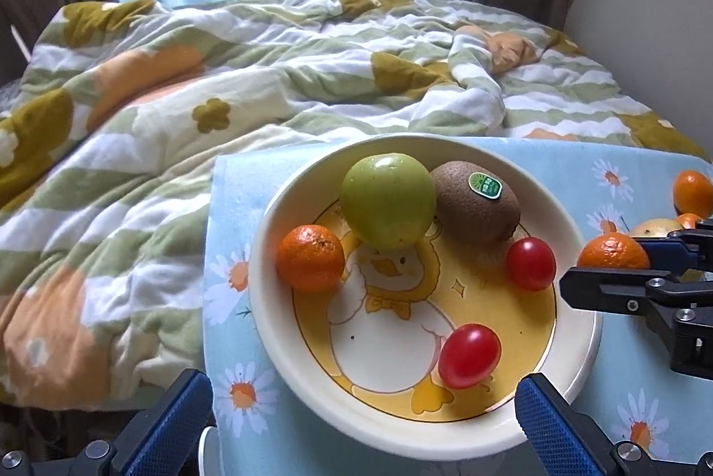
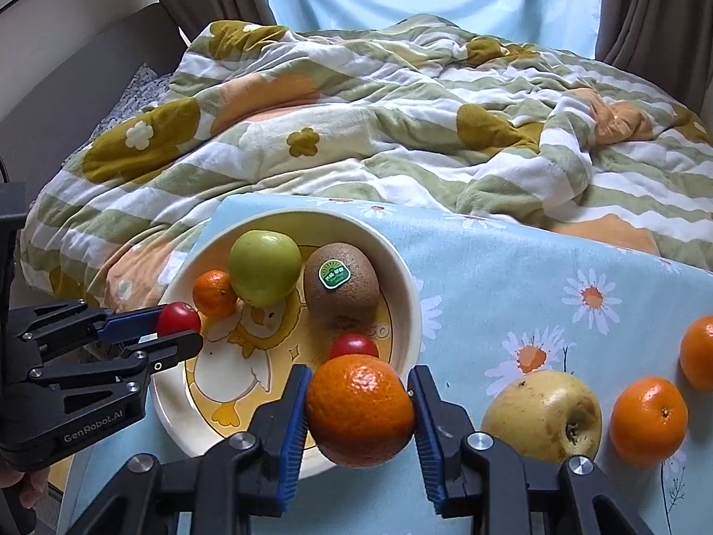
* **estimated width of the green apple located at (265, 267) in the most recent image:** 5.1 cm.
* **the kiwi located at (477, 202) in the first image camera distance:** 20.0 cm.
